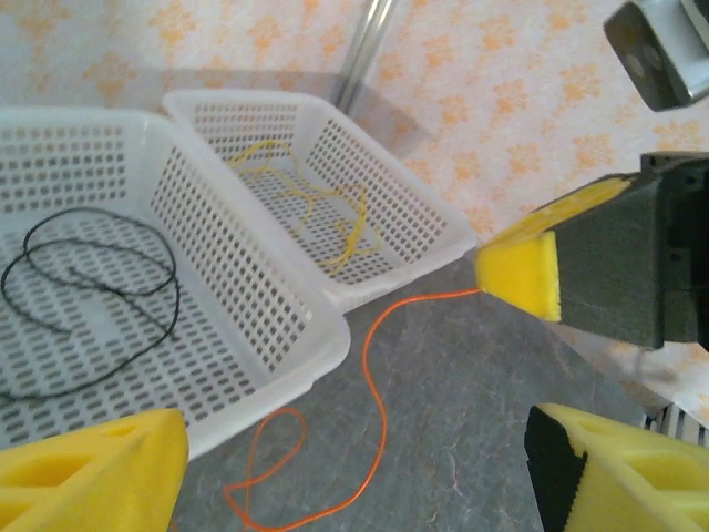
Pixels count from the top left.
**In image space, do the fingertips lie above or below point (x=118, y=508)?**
above

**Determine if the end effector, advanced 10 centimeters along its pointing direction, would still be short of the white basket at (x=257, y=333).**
yes

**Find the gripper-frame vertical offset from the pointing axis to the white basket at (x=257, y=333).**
15.8 centimeters down

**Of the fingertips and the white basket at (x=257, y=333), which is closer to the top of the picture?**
the white basket at (x=257, y=333)

